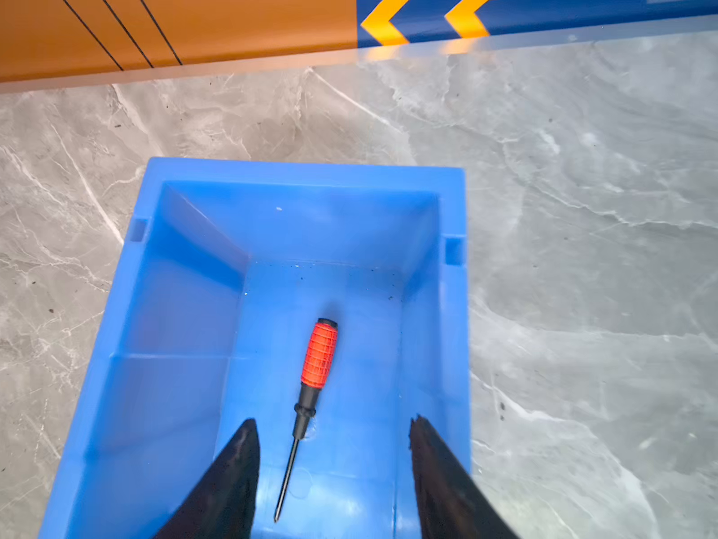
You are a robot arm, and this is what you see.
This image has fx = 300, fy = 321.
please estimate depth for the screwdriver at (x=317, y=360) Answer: Estimated at 20.9cm.
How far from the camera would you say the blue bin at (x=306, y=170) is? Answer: Looks like 14.1cm.
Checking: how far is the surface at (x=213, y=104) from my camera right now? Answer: 29.0cm.
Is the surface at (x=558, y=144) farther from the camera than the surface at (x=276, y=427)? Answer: Yes.
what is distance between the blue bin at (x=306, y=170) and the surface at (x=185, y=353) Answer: I'd say 12.9cm.
